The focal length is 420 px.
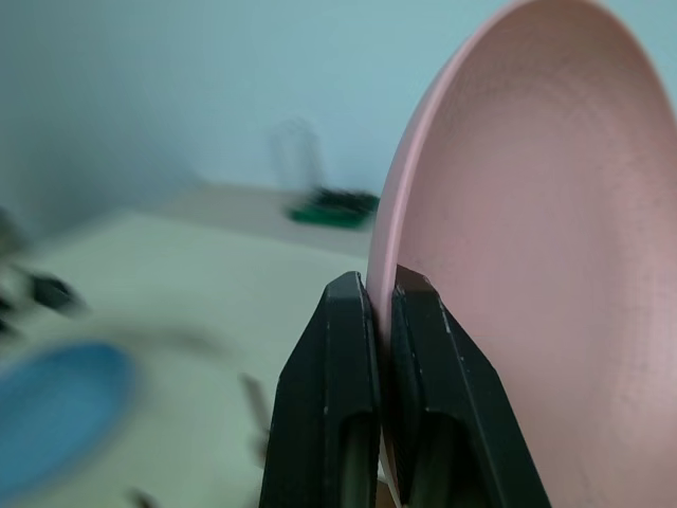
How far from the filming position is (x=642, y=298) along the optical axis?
6.99 inches

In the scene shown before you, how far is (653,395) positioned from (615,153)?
0.325 ft

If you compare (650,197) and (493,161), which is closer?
(493,161)

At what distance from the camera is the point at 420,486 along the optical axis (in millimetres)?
66

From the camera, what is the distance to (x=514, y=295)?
14.2 cm

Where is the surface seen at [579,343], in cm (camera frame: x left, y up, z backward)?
(-9.7, -3.5, -16.3)

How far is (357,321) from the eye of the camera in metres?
0.071

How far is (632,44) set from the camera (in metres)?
0.142

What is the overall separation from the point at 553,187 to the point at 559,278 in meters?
0.035

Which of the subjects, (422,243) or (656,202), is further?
(656,202)

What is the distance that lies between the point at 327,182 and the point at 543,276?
2.358 ft

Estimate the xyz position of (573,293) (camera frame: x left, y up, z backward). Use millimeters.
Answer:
(-95, -15, -163)

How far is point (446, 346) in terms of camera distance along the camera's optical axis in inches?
2.63

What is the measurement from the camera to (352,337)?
68 millimetres

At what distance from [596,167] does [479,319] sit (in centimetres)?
9.0

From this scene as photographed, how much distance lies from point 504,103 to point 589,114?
5.0 centimetres

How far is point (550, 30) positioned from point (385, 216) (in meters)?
0.094

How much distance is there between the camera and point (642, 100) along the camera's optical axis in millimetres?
159

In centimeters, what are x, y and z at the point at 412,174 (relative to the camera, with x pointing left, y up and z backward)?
(-1.5, 1.5, -8.0)

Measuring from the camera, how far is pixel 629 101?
0.521 feet
